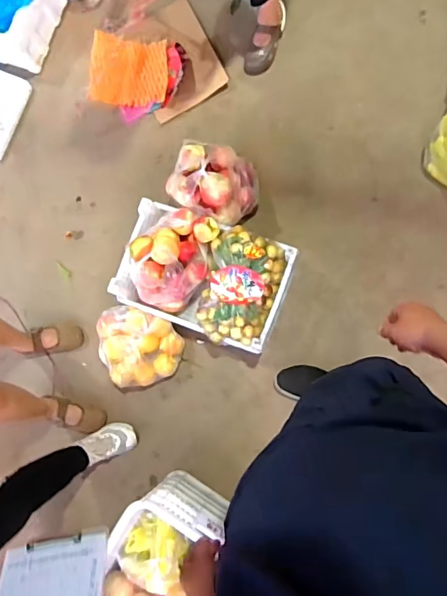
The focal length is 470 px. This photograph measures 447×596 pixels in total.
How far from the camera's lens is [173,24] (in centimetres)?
156.4

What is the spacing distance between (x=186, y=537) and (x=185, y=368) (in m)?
0.555

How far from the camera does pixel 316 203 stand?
1465mm

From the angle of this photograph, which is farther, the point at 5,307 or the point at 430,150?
the point at 5,307

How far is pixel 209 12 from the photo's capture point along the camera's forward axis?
1.540 metres

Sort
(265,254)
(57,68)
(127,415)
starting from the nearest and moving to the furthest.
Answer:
1. (265,254)
2. (127,415)
3. (57,68)

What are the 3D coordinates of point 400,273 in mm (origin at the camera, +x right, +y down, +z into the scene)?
(540, -73, 1431)

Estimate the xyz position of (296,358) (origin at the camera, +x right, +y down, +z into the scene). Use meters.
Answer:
(0.222, 0.189, 1.421)

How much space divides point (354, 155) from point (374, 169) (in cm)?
7.6

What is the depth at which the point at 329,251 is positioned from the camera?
4.728 feet

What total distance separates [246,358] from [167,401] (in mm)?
291

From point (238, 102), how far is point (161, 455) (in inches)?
45.06

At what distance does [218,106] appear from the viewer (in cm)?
152.8

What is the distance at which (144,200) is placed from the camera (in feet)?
4.502

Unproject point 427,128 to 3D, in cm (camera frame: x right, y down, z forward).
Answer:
(60.2, -49.8, 141.3)

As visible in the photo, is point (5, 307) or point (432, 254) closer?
point (432, 254)

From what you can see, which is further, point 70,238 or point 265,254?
point 70,238

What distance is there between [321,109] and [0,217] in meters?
1.116

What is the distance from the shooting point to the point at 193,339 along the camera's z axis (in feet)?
4.813

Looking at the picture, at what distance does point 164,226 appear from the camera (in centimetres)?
137.2

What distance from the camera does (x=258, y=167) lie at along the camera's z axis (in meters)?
1.489

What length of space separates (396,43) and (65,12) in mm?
1095

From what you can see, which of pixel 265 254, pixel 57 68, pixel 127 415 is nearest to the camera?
pixel 265 254
